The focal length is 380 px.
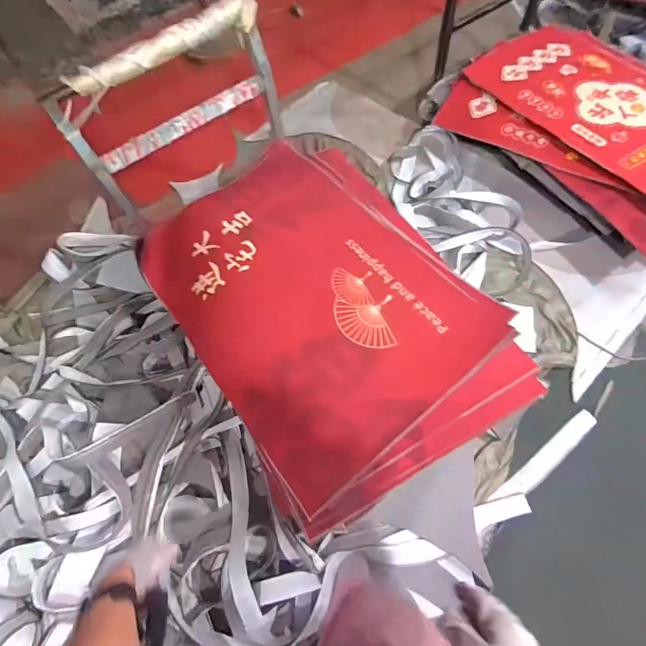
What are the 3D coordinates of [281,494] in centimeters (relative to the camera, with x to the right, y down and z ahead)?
(-11.8, 49.9, 110.8)

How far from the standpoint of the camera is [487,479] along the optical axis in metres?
1.294

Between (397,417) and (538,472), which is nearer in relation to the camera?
(397,417)

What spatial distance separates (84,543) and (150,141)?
1.300m

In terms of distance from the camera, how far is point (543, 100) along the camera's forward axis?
1677 millimetres

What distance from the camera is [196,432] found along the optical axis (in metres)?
1.285

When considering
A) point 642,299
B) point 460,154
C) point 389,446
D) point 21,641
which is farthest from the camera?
point 460,154

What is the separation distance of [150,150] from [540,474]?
1.718m

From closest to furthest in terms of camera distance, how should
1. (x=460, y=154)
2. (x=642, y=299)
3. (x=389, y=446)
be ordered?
(x=389, y=446) < (x=642, y=299) < (x=460, y=154)

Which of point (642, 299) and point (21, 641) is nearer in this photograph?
point (21, 641)

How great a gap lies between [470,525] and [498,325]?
64.5cm

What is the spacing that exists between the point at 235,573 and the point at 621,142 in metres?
2.086

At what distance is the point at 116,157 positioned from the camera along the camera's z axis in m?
1.250

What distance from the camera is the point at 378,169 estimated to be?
196.7cm

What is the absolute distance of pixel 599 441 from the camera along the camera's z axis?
132.3 cm

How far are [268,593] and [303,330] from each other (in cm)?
75.6

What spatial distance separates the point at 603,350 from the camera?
144.1cm

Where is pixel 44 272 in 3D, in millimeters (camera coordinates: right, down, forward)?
(-1250, -226, 1761)

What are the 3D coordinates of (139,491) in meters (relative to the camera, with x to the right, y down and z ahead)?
(-0.570, 0.529, 1.205)

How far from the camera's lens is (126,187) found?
2.444 meters

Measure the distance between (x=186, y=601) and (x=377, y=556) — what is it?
1.867 feet

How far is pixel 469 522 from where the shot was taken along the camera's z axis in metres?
1.210

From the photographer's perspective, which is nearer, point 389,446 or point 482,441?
point 389,446
